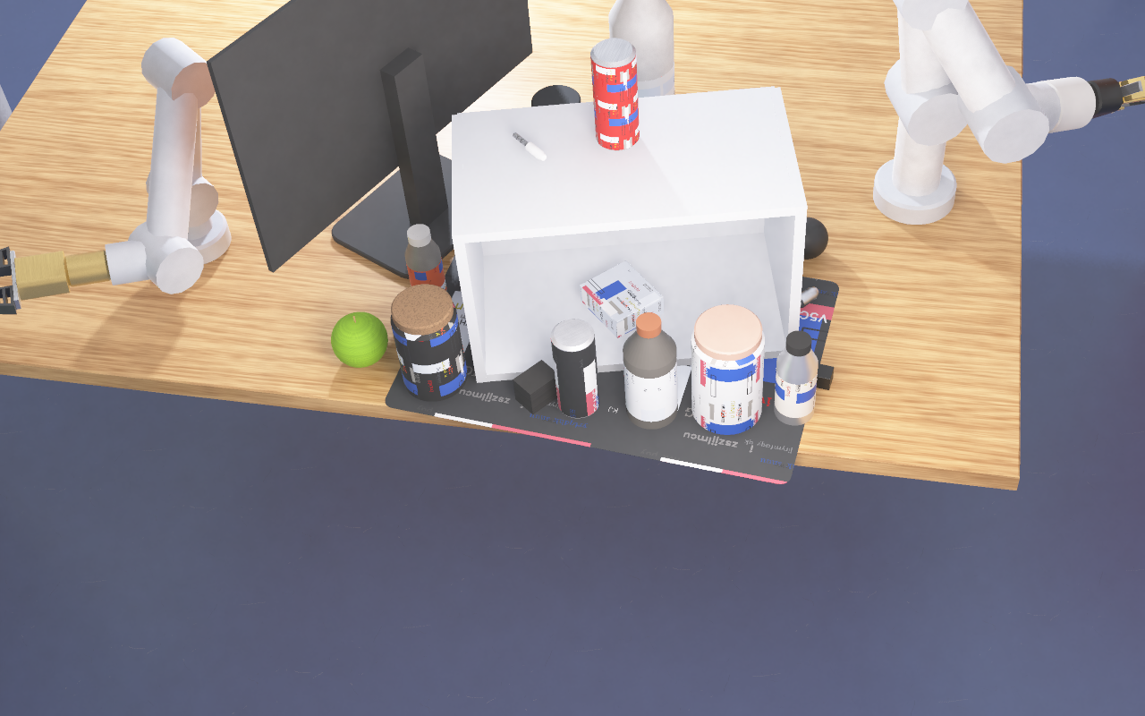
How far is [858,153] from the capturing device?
2.22 meters

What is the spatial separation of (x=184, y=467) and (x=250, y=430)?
139 mm

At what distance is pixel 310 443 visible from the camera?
2872mm

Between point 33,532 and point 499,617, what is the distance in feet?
2.88

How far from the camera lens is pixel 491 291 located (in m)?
2.07

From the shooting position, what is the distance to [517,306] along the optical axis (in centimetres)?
204.6

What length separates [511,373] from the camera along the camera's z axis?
6.464 ft

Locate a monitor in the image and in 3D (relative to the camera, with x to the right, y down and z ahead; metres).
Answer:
(359, 115), at (-0.274, -0.311, 1.979)

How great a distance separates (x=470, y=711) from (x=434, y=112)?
98.0 centimetres

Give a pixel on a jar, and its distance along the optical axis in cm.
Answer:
(428, 343), 187.4 cm

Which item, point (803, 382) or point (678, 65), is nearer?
point (803, 382)

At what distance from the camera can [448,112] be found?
2.14 m

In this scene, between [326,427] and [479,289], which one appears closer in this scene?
[479,289]

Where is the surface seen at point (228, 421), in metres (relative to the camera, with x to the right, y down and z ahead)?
(-0.653, 0.120, 2.921)

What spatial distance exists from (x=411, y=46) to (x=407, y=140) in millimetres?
123

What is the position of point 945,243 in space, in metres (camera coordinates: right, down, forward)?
(0.508, -0.155, 2.092)

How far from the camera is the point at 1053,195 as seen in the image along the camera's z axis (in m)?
3.18

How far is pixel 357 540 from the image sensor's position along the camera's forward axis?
2719 mm

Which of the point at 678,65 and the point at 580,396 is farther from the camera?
the point at 678,65
